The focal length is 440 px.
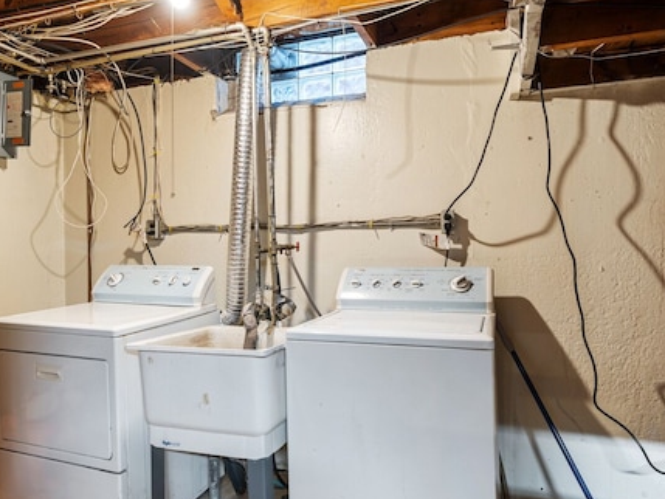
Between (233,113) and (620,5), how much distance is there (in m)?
1.88

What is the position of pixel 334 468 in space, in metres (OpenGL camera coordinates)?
(0.01, -0.74, -1.44)

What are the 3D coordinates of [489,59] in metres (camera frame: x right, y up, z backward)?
(0.75, 0.90, -2.10)

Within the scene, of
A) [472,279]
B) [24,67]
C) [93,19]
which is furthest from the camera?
[24,67]

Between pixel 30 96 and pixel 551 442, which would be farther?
pixel 30 96

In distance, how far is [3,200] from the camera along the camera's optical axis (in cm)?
265

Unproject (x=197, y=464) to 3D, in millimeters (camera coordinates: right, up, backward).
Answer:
(-658, -1054, -2109)

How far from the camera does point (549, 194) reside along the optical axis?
2.01 metres

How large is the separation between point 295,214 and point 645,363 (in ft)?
5.92

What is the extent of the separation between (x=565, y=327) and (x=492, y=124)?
101 centimetres

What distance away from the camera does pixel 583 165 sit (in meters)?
1.96

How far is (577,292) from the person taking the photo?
1957 millimetres

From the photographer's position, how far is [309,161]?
7.83ft

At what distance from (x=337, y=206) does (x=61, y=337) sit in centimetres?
137

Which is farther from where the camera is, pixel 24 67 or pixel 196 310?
pixel 24 67

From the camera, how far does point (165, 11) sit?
2285 mm

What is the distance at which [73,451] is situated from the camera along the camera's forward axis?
67.4 inches

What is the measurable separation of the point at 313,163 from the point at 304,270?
22.8 inches

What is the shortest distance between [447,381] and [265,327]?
984 mm

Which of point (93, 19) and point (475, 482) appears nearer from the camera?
point (475, 482)

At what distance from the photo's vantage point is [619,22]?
1588mm

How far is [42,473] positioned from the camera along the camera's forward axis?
5.85ft

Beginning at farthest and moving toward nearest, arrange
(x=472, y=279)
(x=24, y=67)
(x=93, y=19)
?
(x=24, y=67) > (x=93, y=19) > (x=472, y=279)
